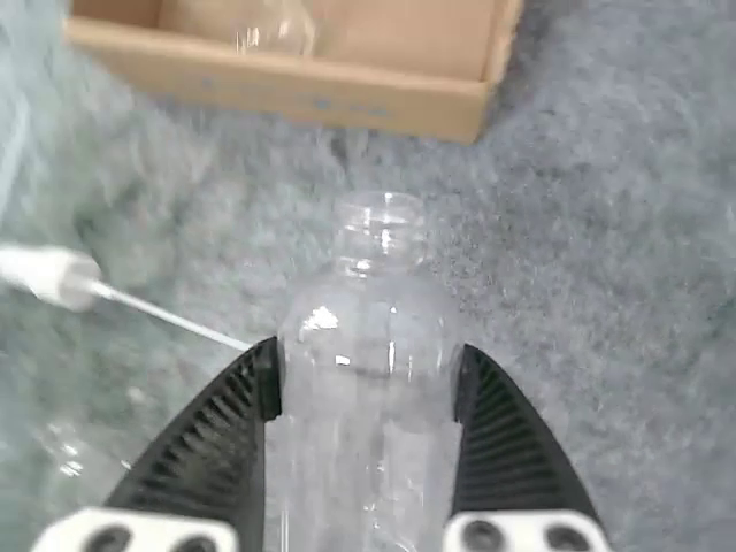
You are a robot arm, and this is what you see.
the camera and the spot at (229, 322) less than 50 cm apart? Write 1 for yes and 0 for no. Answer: 1
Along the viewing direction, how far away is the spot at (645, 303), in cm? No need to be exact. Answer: Roughly 21 cm
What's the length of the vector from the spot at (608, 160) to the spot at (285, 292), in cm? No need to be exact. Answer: Roughly 15 cm
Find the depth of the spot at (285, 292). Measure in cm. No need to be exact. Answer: Roughly 23 cm
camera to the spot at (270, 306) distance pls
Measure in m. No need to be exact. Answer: Roughly 0.23 m
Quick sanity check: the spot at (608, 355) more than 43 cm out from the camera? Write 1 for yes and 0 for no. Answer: 0
